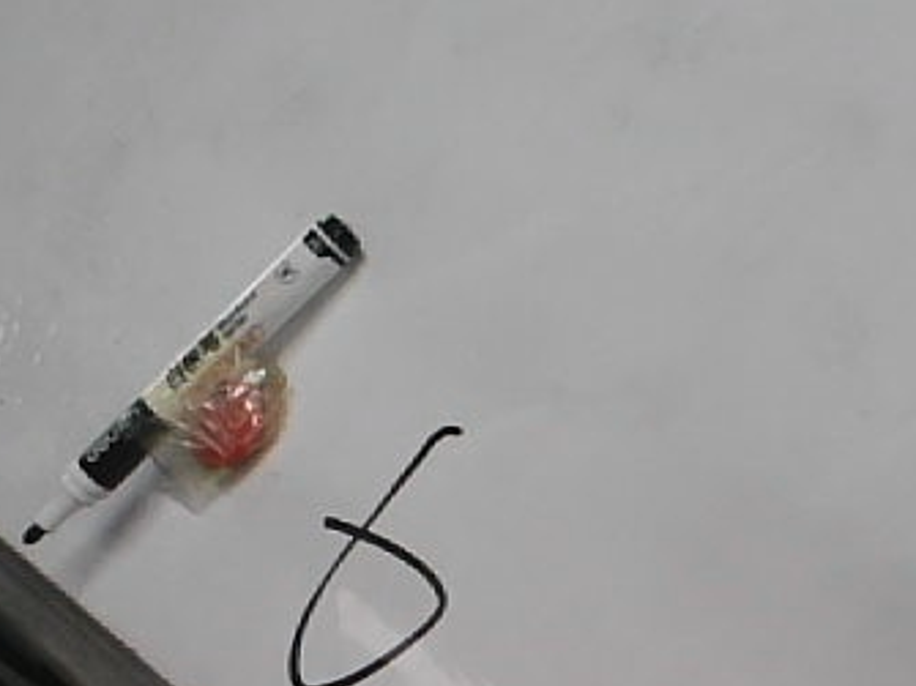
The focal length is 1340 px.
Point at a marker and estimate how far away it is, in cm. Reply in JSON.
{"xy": [326, 250], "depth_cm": 40.6}
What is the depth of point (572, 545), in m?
0.343
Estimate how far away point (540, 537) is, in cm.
34.9
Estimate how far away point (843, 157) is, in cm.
33.7
